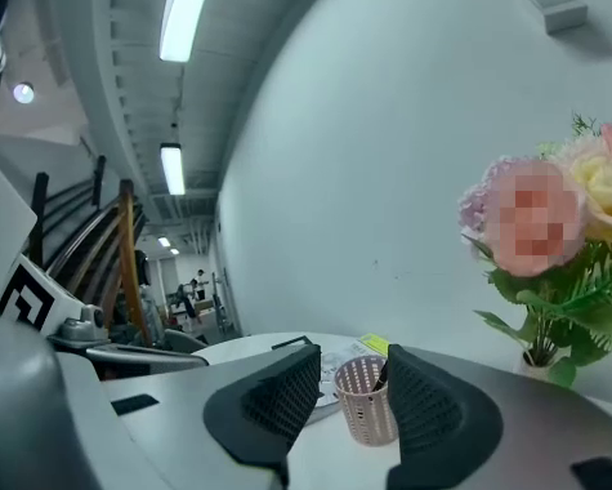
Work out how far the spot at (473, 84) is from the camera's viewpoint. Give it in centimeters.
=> Close to 20 centimeters.
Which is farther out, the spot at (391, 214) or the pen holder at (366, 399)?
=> It's the spot at (391, 214).
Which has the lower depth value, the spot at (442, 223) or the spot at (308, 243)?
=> The closer one is the spot at (442, 223).
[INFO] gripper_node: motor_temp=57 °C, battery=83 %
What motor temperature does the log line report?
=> The log line reports a motor temperature of 57 °C.
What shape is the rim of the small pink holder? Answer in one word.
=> Round
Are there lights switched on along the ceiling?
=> Yes, there are.
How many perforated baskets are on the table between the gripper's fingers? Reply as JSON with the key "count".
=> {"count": 1}
